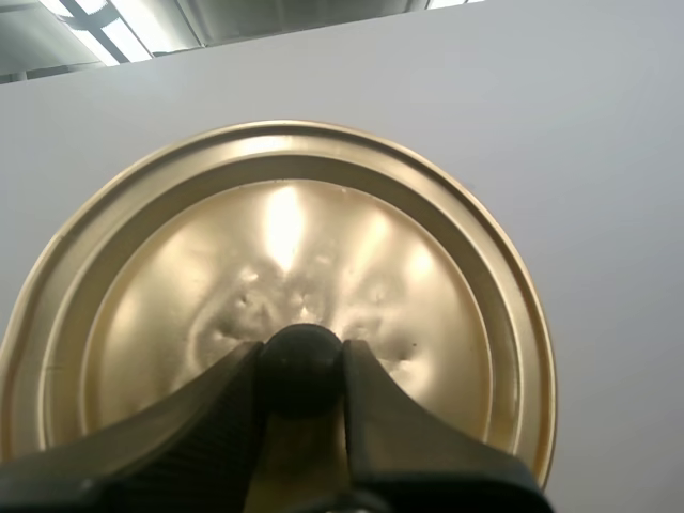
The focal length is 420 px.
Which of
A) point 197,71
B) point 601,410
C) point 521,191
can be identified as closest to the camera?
point 601,410

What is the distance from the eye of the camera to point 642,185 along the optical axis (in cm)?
33.3

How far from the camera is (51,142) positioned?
375mm

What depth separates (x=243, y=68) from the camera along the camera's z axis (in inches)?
15.73

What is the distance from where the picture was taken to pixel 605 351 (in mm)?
279

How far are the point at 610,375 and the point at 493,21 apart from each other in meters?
0.342

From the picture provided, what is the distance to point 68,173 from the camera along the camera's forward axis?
0.365m

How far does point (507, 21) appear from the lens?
0.409m

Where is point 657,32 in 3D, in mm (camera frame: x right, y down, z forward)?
(300, -217, 401)

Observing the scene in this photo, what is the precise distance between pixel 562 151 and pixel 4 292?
0.460 m

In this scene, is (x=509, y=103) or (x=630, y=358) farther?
(x=509, y=103)

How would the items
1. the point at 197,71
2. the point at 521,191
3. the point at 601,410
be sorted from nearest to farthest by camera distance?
the point at 601,410 → the point at 521,191 → the point at 197,71

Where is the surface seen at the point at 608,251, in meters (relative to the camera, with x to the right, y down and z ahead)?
(0.193, -0.003, 0.308)

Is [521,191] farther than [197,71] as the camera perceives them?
No

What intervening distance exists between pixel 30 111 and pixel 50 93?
2.5 cm

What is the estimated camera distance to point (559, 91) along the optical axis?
386 millimetres

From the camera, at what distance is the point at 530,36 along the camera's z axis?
404 mm

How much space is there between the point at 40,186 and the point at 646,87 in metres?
0.558

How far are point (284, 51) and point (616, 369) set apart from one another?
38.9 centimetres

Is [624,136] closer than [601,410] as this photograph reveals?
No

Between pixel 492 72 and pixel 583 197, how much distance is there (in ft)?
0.499

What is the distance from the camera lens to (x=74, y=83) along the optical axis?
0.393 metres

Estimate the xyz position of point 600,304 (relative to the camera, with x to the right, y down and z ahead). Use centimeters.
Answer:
(17.8, 3.5, 29.3)
